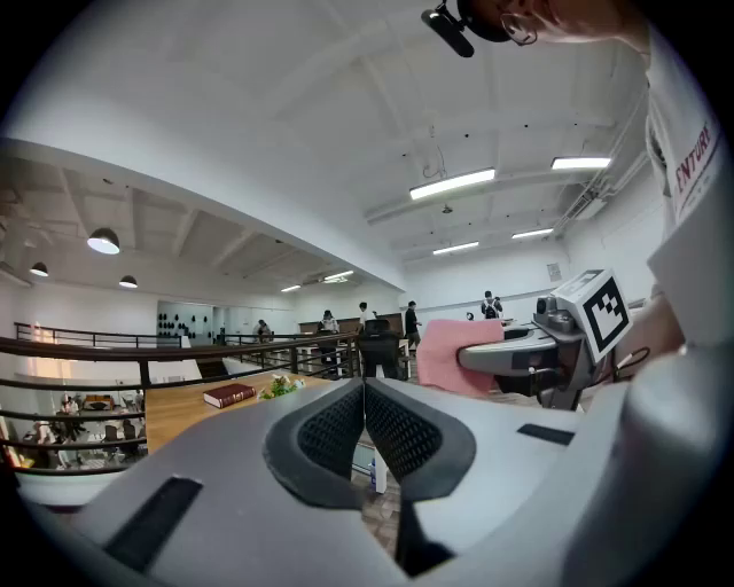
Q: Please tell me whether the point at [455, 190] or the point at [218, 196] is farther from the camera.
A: point at [455, 190]
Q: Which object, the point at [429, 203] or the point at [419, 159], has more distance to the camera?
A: point at [429, 203]
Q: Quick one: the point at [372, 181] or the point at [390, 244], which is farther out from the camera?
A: point at [390, 244]
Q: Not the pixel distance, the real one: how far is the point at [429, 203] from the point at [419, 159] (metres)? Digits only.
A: 0.93
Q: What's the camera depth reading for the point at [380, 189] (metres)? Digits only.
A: 2.91
